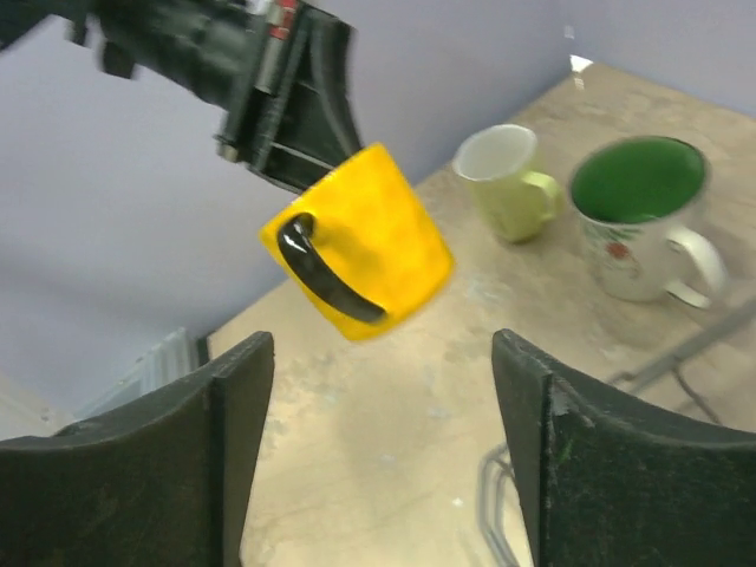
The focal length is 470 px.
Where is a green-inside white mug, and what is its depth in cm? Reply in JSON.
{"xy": [636, 194], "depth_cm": 44.1}
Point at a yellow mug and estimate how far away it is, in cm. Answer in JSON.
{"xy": [358, 241], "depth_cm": 23.1}
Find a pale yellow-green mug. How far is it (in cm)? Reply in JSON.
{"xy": [517, 197], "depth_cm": 46.7}
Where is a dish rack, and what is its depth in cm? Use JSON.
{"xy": [497, 471], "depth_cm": 40.3}
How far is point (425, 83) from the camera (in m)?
0.636
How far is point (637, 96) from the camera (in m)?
0.582
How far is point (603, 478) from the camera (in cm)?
7.3
